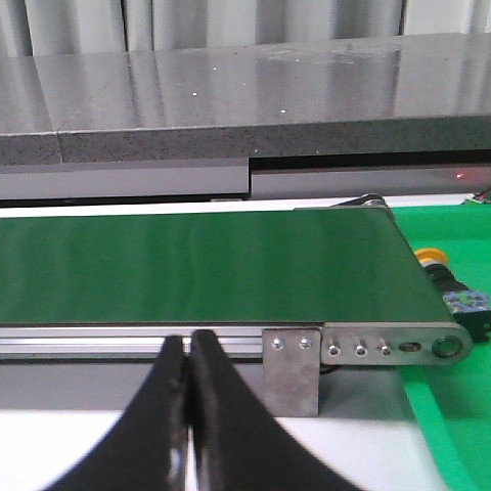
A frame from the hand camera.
Query: If this photo were mirrored left-to-right, would the metal bracket then appear to the right of the button near (x=433, y=255)?
Result: Yes.
Query: To guide a person at the camera from the button near (x=433, y=255) to the metal bracket, do I say go right or left?
Result: Left.
Query: After turning the picture upside down, would the metal bracket end up nearer the top edge than the button near (x=433, y=255)?
Result: Yes.
